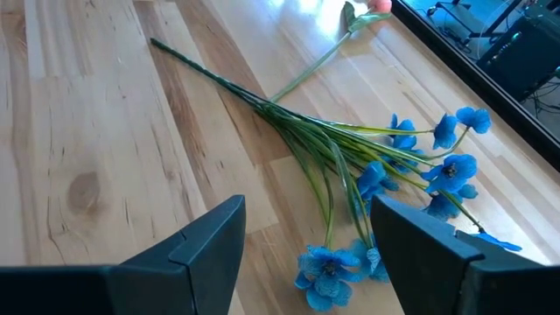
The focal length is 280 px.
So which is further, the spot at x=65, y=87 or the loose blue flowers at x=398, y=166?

the loose blue flowers at x=398, y=166

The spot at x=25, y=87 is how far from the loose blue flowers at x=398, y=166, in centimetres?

approx. 29.9 centimetres

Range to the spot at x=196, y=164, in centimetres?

approx. 20.7 centimetres

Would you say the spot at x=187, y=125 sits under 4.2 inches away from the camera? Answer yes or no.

no

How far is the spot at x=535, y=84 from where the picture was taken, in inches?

approx. 93.7 inches

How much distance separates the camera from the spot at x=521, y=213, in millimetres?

approx. 283 millimetres

